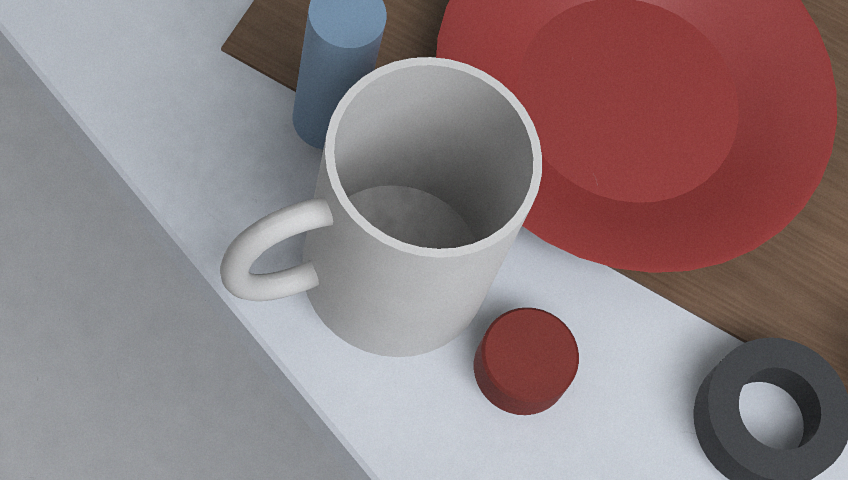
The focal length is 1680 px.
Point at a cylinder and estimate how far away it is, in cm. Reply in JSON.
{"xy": [526, 361], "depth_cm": 62.4}
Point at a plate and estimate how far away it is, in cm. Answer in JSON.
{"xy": [660, 119], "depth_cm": 68.5}
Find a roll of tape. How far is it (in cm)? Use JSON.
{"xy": [792, 377], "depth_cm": 64.1}
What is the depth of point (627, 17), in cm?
70.1
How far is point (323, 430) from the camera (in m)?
0.636
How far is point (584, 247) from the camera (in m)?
0.642
